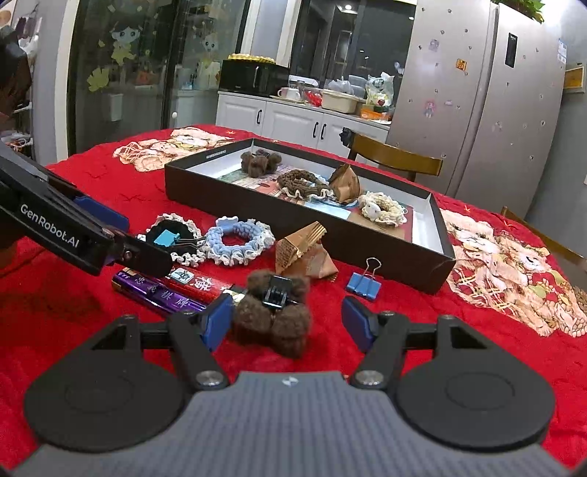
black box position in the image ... column 294, row 220
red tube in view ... Yes
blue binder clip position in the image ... column 363, row 283
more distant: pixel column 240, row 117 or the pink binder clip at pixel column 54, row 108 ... Pink binder clip not visible
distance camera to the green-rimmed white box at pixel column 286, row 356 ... Not in view
